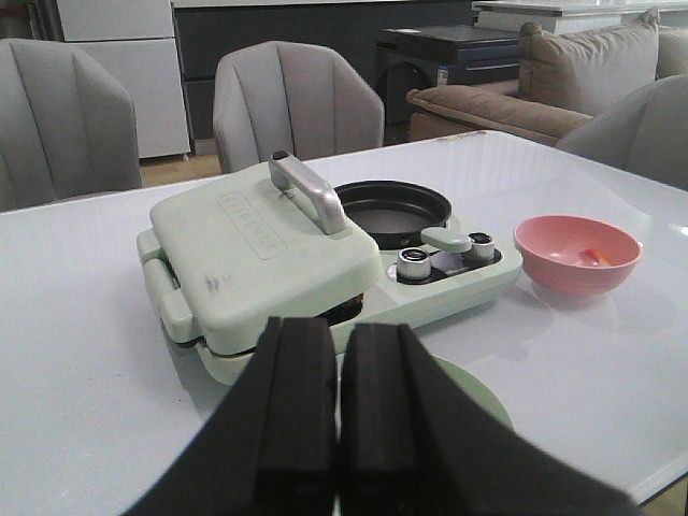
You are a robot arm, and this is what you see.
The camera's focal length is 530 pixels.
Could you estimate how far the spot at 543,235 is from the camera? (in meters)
roughly 0.654 m
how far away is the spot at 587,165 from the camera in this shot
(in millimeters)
roughly 1012 mm
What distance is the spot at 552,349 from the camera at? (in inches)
roughly 20.5 in
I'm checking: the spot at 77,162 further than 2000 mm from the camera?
nope
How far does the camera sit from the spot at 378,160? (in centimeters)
roughly 104.1 cm
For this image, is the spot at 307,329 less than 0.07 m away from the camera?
nope
